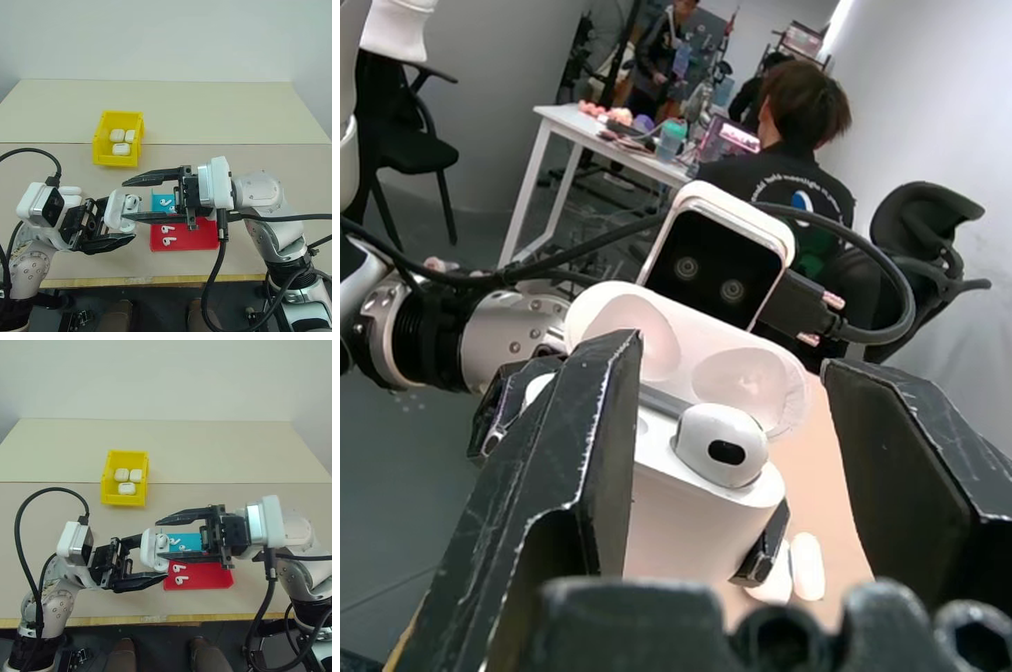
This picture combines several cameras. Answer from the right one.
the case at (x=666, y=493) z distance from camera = 11 cm
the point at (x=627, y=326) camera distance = 12 cm
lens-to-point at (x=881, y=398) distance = 8 cm
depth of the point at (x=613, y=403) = 7 cm
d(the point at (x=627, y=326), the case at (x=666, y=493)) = 4 cm
